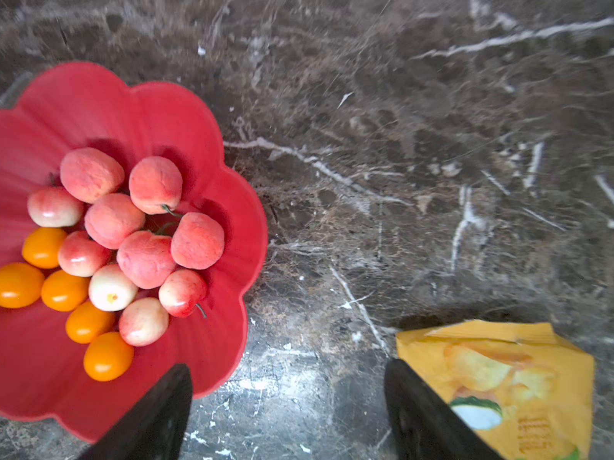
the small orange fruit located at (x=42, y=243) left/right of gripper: Left
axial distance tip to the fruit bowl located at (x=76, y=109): 15.7 centimeters
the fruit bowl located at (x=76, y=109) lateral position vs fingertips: 16.9 centimeters to the left
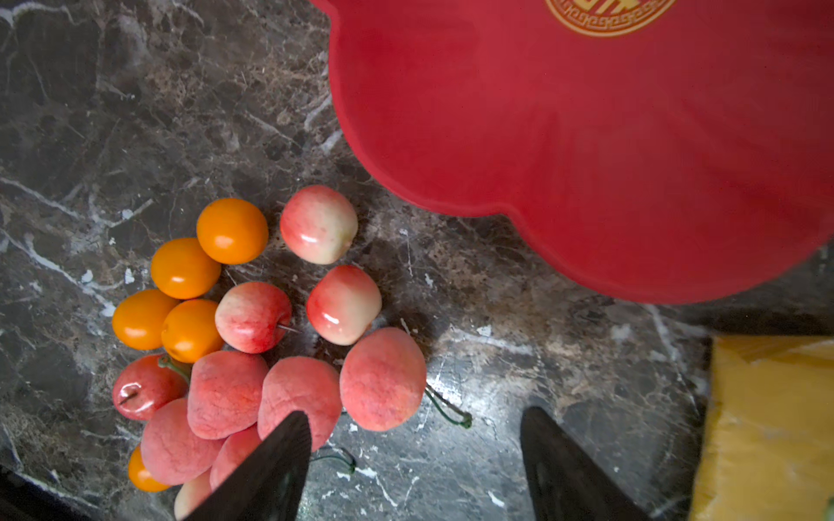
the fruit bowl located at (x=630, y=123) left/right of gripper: Right
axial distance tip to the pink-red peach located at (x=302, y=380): 3.7 centimeters
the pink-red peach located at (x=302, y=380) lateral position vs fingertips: 5.5 centimeters to the left
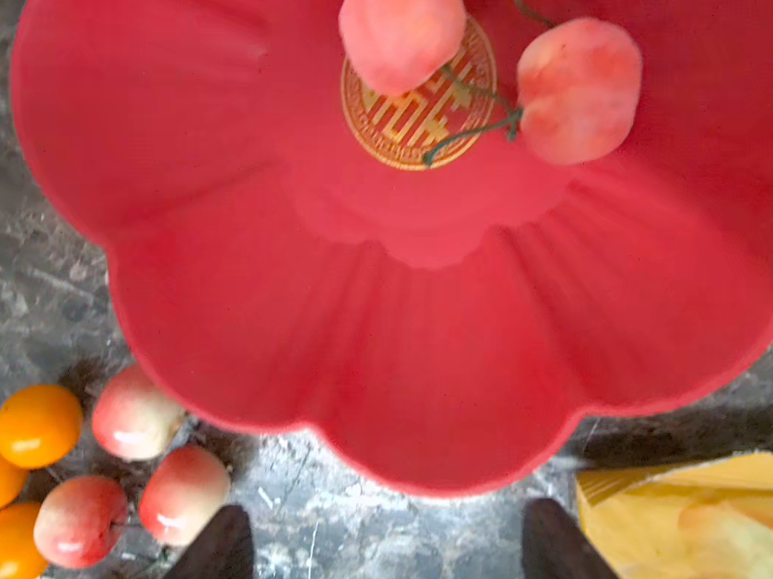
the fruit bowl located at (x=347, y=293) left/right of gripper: Left
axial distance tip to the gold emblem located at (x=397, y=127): 13.3 centimeters
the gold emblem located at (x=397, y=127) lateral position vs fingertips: 0.2 centimeters to the right
